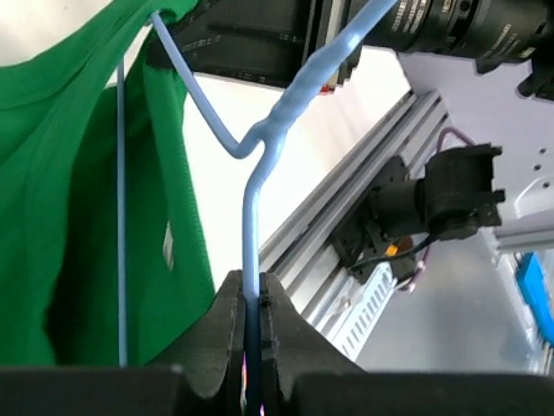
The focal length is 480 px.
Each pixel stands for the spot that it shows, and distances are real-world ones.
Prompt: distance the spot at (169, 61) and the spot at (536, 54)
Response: 0.199 meters

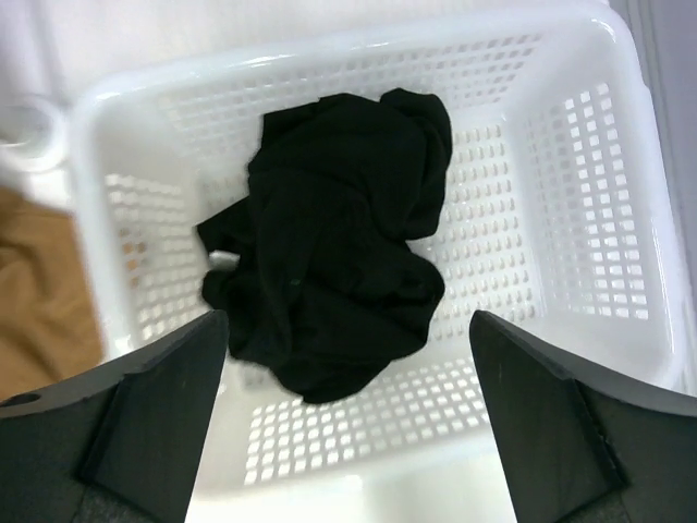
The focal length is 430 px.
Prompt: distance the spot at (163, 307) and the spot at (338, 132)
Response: 0.159 meters

